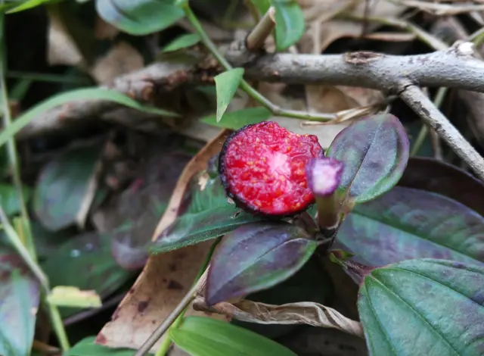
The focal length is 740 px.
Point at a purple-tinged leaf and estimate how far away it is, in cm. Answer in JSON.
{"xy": [256, 259], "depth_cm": 10.8}
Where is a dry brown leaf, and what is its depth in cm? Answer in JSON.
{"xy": [161, 273], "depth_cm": 14.7}
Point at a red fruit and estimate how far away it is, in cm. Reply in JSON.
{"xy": [268, 169], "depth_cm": 11.5}
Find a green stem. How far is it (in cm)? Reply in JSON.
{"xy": [245, 83], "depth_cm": 14.6}
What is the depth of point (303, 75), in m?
0.155
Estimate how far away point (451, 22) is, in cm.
16.8
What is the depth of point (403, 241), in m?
0.137
